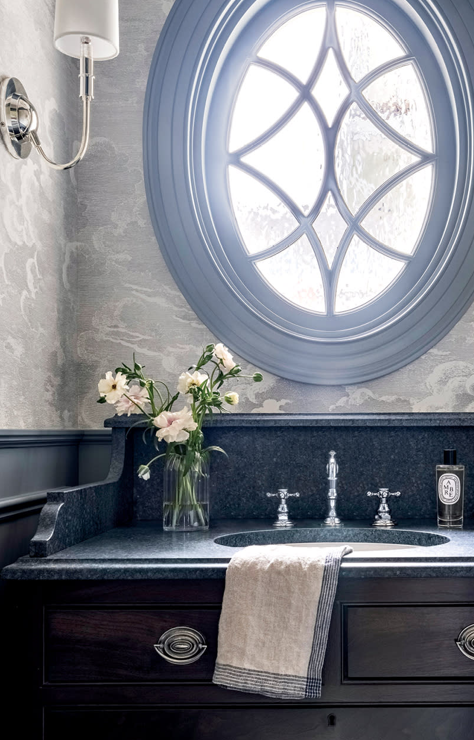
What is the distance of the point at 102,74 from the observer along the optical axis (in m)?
2.12

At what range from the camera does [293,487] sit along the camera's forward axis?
187cm

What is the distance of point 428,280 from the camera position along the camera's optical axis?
1967 millimetres

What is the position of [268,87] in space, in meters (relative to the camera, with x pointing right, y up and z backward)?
(0.10, 0.74, -2.19)

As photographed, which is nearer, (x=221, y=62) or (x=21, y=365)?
(x=21, y=365)

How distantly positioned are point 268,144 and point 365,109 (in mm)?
271

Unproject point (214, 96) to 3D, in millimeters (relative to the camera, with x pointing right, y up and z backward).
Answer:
(-47, 699, -2146)

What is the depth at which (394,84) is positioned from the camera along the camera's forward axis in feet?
7.00

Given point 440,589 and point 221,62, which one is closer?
point 440,589

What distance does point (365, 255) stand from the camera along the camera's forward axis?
6.88ft

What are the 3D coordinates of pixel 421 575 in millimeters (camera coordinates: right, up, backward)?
(302, -339, -1202)

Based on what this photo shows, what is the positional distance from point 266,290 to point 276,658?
3.56 ft

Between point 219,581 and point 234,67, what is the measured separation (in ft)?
4.78

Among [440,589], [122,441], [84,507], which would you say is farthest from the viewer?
[122,441]

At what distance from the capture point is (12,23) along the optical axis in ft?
5.61

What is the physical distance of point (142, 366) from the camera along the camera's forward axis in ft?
6.54

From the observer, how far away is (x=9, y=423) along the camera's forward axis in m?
1.60

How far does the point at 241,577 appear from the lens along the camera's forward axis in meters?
1.23

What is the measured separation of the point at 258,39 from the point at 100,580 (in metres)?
1.54

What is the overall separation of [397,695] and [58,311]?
119cm

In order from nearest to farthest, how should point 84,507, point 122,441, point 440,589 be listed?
point 440,589 → point 84,507 → point 122,441

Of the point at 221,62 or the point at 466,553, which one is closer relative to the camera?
the point at 466,553

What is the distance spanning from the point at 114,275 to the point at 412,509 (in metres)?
0.95
